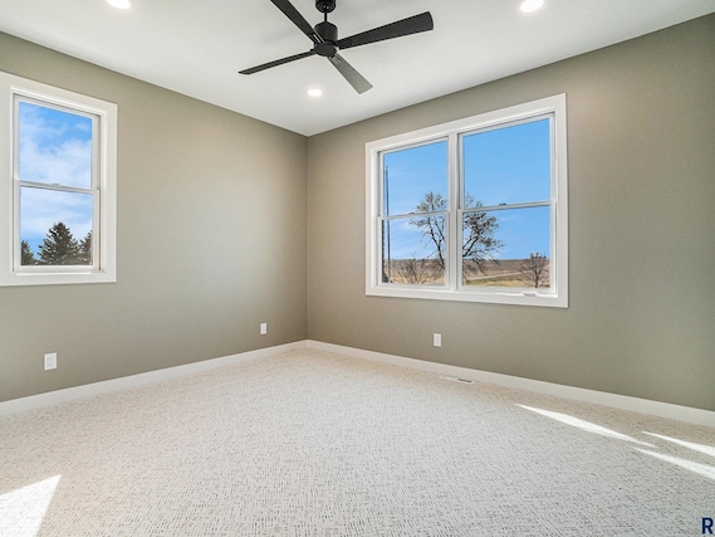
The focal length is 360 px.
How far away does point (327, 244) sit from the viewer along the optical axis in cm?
484

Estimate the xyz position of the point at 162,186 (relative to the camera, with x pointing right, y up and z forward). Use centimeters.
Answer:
(-193, 81, 358)

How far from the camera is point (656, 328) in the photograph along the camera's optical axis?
271 centimetres

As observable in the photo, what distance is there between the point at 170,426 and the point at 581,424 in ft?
9.42

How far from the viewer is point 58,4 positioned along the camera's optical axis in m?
2.41

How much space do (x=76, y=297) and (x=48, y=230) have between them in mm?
586

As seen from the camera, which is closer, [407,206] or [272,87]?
[272,87]

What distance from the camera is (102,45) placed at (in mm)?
2864

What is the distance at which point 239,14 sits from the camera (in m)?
2.51

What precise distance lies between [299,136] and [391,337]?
116 inches

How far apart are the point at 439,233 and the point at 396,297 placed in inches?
34.2

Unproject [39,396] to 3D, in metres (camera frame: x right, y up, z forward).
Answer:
(-2.51, -1.01, 2.85)

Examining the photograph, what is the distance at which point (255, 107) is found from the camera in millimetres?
4052

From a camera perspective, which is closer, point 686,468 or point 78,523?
point 78,523

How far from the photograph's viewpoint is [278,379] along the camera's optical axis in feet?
11.8

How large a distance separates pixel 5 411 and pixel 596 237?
475cm

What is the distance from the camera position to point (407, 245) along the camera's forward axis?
4.28 meters

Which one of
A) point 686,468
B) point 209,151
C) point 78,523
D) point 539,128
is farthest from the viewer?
point 209,151

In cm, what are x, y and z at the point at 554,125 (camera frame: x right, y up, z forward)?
(175, 127, 322)

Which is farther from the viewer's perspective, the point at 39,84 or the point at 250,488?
the point at 39,84

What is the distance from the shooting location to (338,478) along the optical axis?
191 cm

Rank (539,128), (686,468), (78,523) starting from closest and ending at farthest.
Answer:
(78,523)
(686,468)
(539,128)

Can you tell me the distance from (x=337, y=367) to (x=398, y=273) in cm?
130
